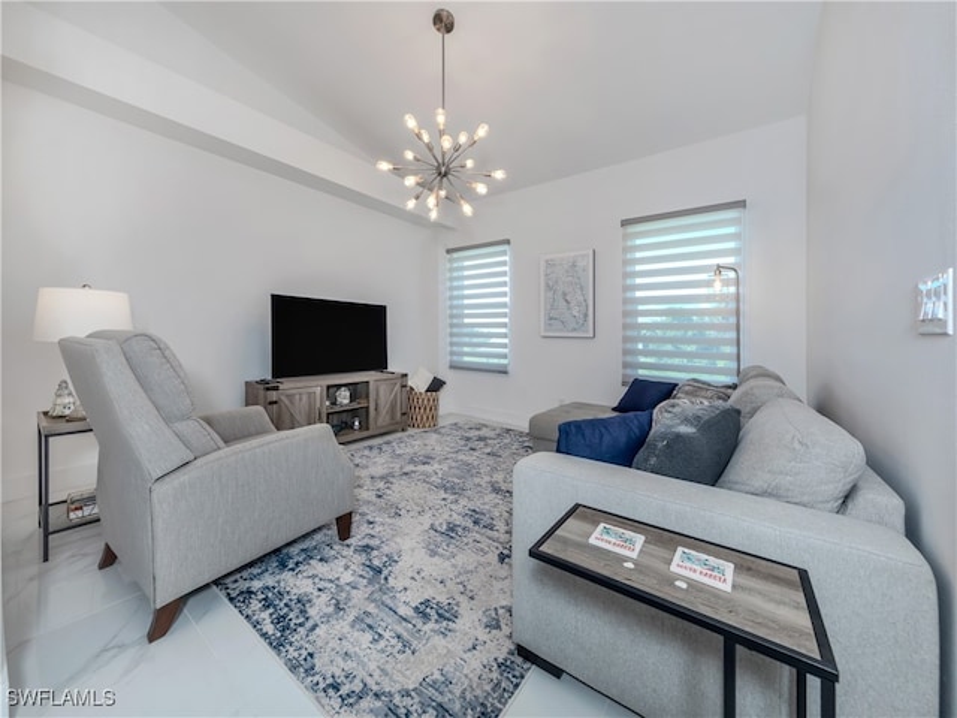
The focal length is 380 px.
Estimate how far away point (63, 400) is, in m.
2.072
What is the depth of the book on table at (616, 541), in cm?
87.5
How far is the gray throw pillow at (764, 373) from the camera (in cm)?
249.4
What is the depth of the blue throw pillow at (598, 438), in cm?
133.6
